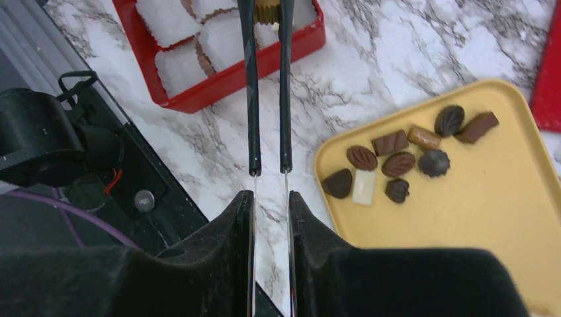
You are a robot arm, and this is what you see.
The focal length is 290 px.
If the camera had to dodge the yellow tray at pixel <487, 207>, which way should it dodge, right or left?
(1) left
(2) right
1
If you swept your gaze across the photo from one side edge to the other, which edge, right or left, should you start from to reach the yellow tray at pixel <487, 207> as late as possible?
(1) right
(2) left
2
